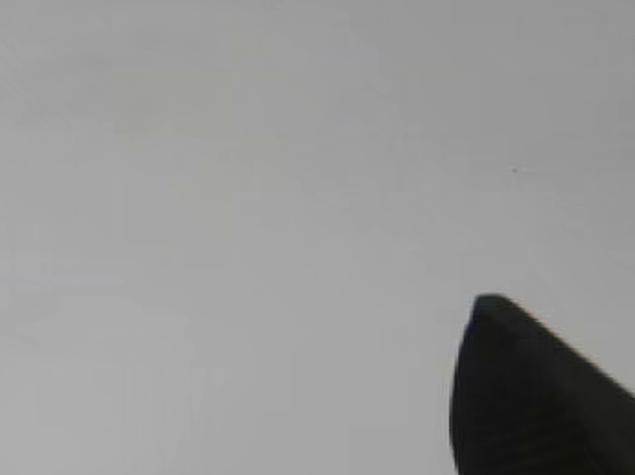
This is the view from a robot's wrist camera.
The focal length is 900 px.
(1) which one is more distant the point at <192, 439> or the point at <512, 78>
Solution: point at <512, 78>
(2) In this picture, how far from the camera is the point at <194, 253>? (in centimeters) Digits only.
Solution: 38.1
(3) I'd like the distance from the camera to the point at <120, 376>. (in centimeters) Digits only.
Solution: 34.9
